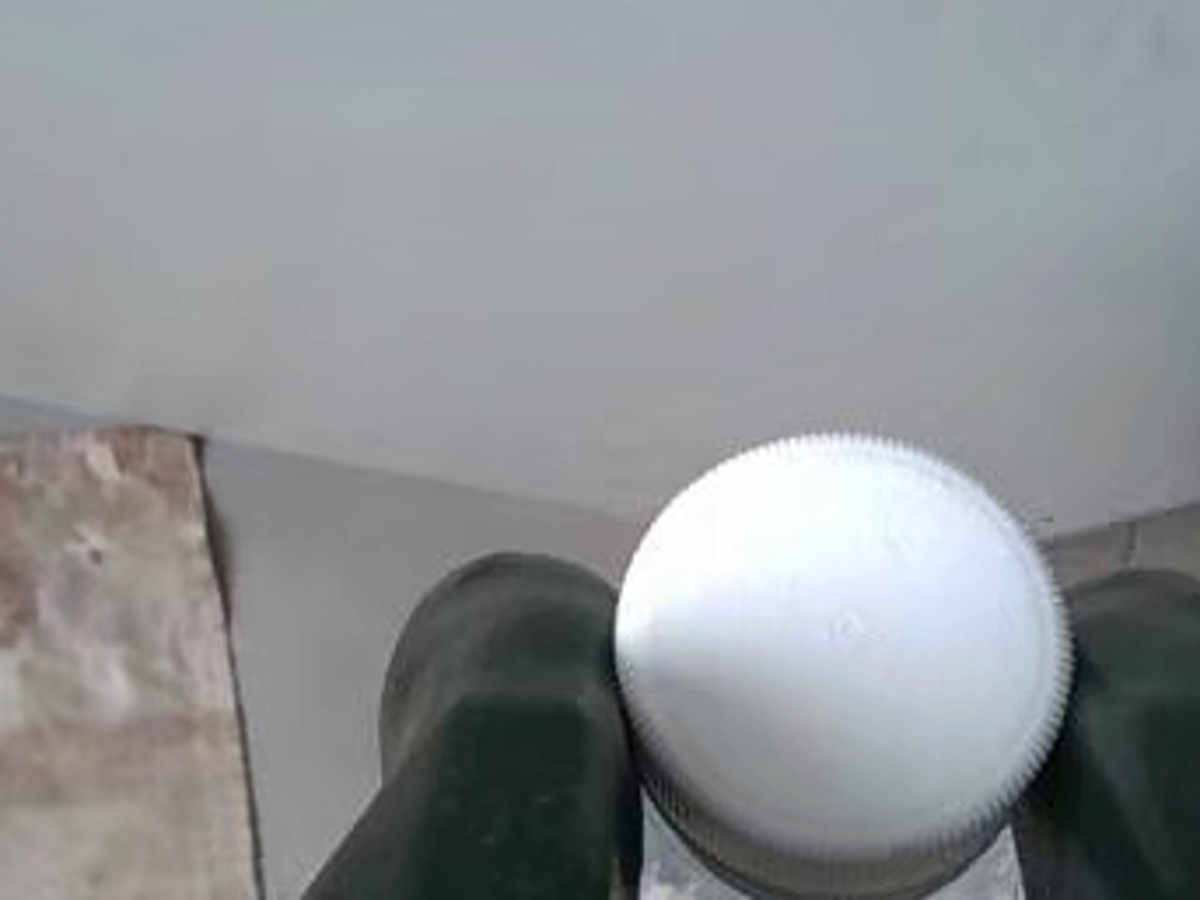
<question>What distance separates the white cap from the camera?
A. 1.5in
B. 3.2in</question>
<answer>B. 3.2in</answer>
<question>How far should the jaws open to grab the white cap?
A. 2.4in
B. 0.5in
C. 5.2in
D. 1.1in</question>
<answer>D. 1.1in</answer>
